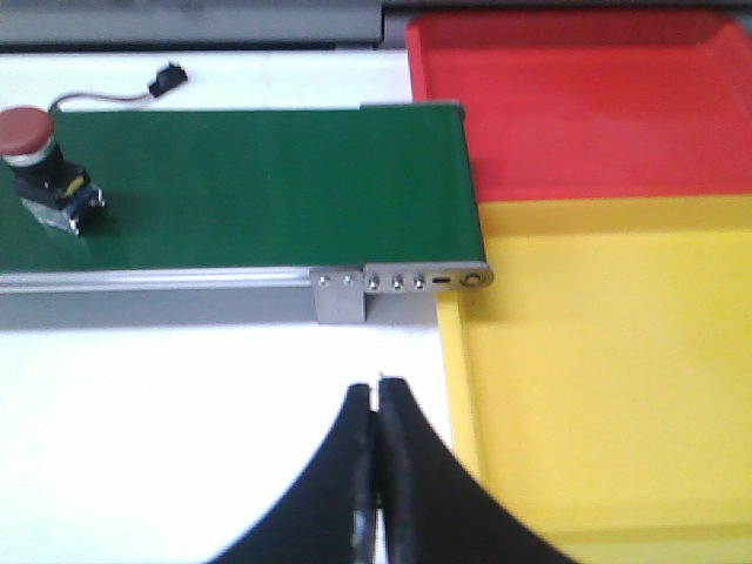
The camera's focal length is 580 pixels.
lateral/vertical alignment correction for the red button at [27, 126]
=> left: 0.192 meters; up: 0.032 meters
Measure the sideways offset of the yellow tray at [599, 367] from the jaws.
=> right: 0.145 meters
Does the TCP fall short of the red button at [27, 126] after 0.3 meters along its heading?
=> no
How far does the TCP still need to travel forward to reach the level of the yellow tray at [599, 367]?
=> 0.240 meters
